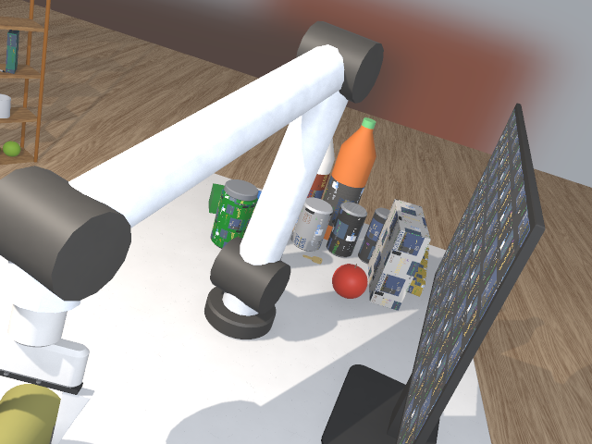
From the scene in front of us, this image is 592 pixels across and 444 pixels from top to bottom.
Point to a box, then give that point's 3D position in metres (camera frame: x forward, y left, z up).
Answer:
(397, 254), at (1.158, -0.209, -0.068)

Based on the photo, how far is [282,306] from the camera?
3.646 feet

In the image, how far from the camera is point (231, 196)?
3.858 feet

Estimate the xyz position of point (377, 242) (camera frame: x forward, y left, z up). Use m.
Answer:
(1.318, -0.192, -0.049)

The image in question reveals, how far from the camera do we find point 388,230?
124.7cm

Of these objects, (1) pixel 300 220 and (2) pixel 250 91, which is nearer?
(2) pixel 250 91

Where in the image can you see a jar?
(234,211)

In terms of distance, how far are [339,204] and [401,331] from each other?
35.8 cm

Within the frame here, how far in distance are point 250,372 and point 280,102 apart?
0.447 m

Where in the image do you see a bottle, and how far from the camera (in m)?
(351,170), 1.326 m

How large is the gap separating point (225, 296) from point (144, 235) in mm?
291

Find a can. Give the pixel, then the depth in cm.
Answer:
[312, 224], 129.6 cm

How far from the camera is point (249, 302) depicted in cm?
95.9

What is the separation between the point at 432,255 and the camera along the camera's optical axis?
150.5 centimetres

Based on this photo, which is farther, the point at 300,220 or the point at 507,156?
the point at 300,220

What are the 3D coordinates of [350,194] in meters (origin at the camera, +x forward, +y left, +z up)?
(1.353, -0.130, 0.066)

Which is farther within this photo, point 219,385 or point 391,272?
point 391,272

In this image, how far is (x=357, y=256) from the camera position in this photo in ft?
4.529

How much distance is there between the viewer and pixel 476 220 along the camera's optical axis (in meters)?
0.800

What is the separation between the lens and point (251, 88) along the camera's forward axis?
740 mm

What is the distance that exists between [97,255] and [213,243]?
694 millimetres
